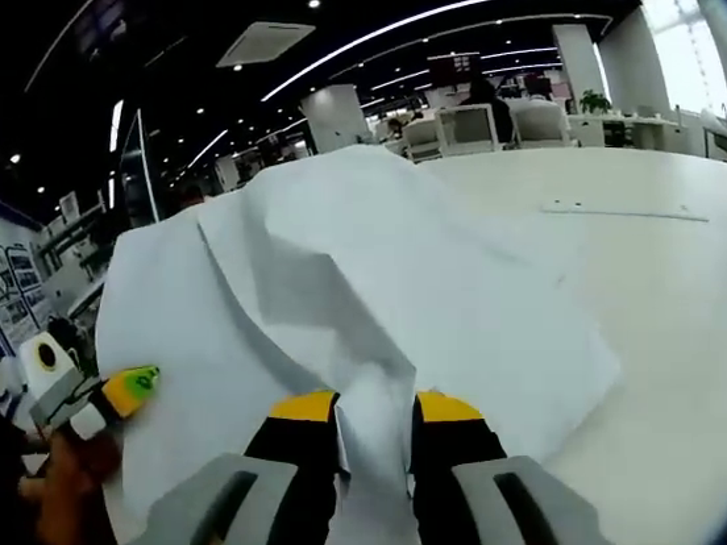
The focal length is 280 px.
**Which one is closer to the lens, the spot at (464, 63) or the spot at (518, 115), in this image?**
The spot at (518, 115)

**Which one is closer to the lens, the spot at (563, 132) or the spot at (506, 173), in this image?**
The spot at (506, 173)

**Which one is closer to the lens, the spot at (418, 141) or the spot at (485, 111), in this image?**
The spot at (485, 111)

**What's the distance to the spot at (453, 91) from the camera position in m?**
2.36 metres

